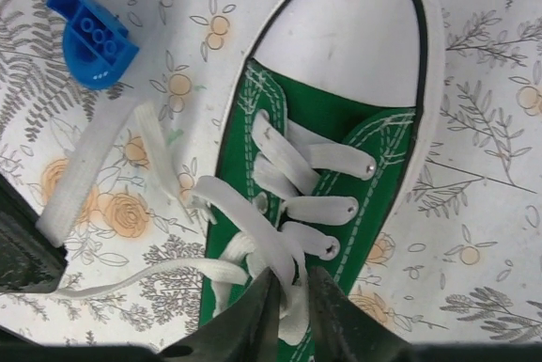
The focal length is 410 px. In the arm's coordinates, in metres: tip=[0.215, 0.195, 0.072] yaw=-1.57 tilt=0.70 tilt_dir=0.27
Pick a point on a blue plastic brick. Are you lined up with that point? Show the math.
Blue plastic brick: pixel (100, 51)
Where the gripper would land, going straight down: (293, 274)
Offset right in the picture ≈ -0.111 m
Offset up in the picture ≈ 0.093 m
Picture right, in the arm's axes = (cos(yaw), sin(yaw)) = (cos(-1.57), sin(-1.57)) = (0.001, -1.000)
Picture up, in the arm's axes = (-sin(yaw), cos(yaw)) = (1.000, 0.001)
Move = offset right * picture right + offset up * picture up = -0.111 * (0.001, -1.000) + 0.093 * (1.000, 0.001) = (0.093, 0.111) m
Goal = tip + move = (0.215, 0.195) + (0.093, 0.111) = (0.308, 0.306) m
Distance to move = sqrt(0.093^2 + 0.111^2) = 0.145 m
Lined up (within 0.02 m)? 0.145 >= 0.02, so no
